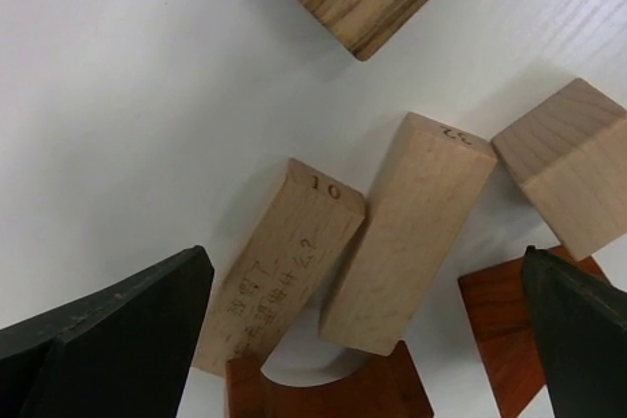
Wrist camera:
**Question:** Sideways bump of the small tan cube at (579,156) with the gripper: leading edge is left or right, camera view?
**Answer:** Right

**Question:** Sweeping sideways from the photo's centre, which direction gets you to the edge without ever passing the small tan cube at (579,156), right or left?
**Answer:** Left

